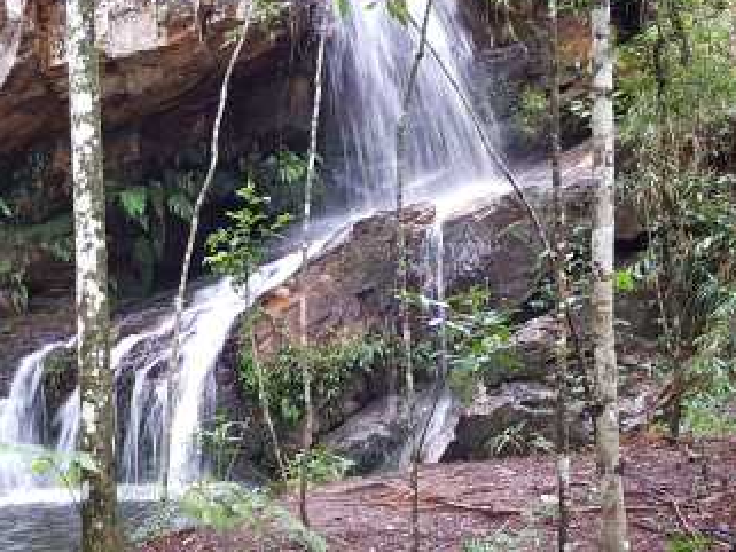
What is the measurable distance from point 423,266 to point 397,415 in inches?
58.5

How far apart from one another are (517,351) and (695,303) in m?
1.38

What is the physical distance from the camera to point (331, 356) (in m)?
9.84

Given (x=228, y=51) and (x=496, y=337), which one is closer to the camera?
(x=496, y=337)

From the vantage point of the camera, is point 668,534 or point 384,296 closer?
point 668,534

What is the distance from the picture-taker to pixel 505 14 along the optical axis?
13.2 meters

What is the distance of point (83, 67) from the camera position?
4.47 metres

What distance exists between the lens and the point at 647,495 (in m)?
5.37

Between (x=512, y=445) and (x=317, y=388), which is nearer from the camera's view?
(x=512, y=445)

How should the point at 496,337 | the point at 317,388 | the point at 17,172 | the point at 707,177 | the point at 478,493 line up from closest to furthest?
the point at 496,337
the point at 478,493
the point at 707,177
the point at 317,388
the point at 17,172

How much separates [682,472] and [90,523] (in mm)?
3037

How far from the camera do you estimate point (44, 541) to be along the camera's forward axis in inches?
321

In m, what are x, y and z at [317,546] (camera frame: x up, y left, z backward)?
(-1.09, 0.22, -4.56)

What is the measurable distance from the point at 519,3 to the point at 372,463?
6.34 metres

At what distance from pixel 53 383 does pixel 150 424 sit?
138cm

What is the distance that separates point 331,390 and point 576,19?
212 inches

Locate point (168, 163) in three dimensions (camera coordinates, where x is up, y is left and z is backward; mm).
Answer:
(1328, 2363, -12790)

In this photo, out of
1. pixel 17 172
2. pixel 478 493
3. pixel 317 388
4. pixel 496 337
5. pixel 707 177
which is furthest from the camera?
pixel 17 172

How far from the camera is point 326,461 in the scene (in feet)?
23.4

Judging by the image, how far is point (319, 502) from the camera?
19.8ft

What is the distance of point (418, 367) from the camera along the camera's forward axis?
9.76 m

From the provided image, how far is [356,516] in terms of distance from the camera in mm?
5652

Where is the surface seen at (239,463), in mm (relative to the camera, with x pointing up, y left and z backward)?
(-1677, 1169, -9968)
